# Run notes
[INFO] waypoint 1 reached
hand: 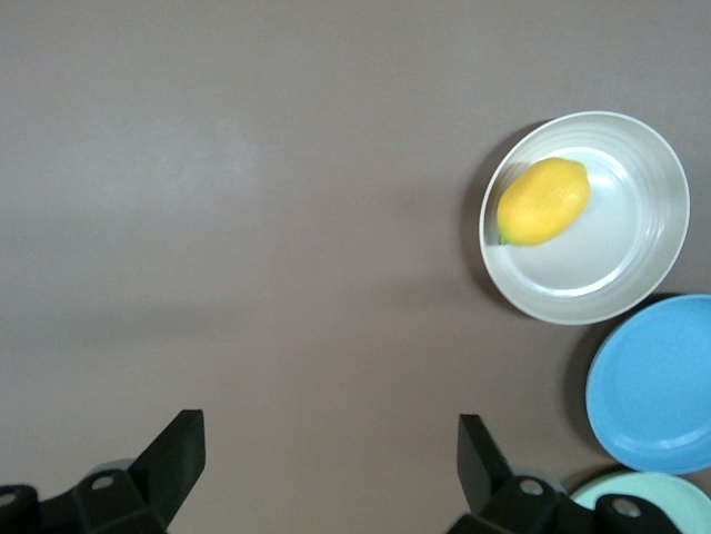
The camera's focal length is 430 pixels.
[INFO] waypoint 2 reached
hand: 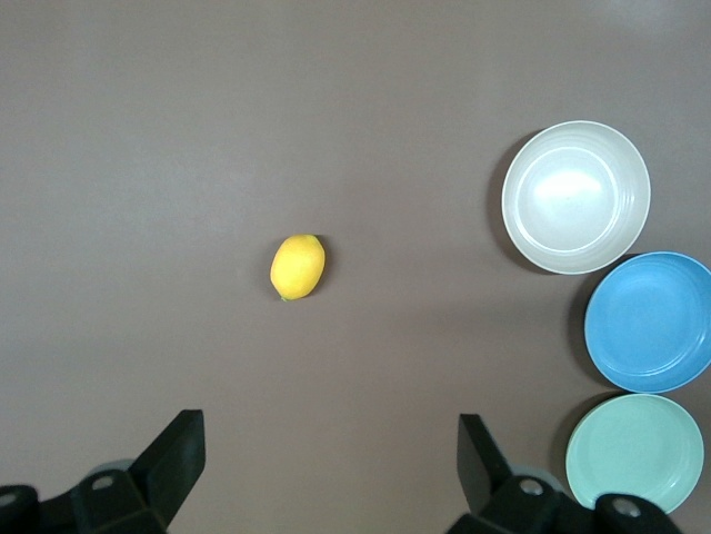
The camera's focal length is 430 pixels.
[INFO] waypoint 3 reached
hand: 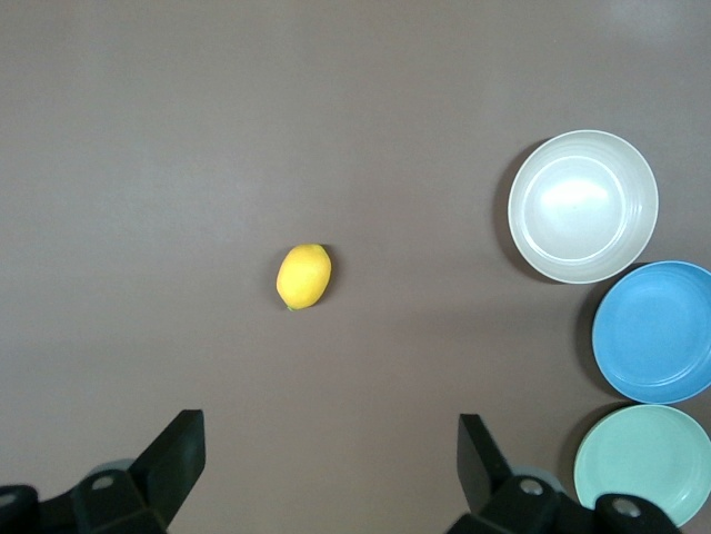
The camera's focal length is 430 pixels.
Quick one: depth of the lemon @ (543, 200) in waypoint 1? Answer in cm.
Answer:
approx. 36.0 centimetres
